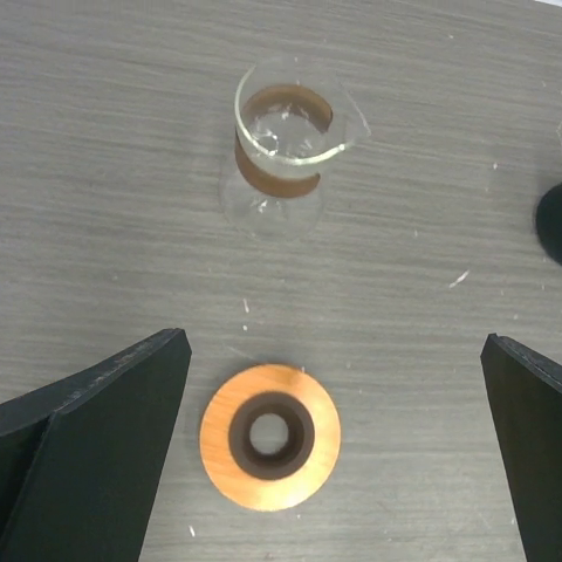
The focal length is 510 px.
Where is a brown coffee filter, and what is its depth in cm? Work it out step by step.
Location: (266, 482)
Endpoints: (218, 489), (321, 386)
Size in pixels = √((321 − 218)² + (489 − 386)²) = 146 px
Actual size ≈ 9.9 cm
Distance from the camera = focal length × actual size ÷ size in pixels = 510 × 9.9 ÷ 146 = 34.6 cm
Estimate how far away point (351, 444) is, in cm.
39.3
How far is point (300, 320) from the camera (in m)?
0.408
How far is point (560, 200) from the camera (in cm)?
45.1
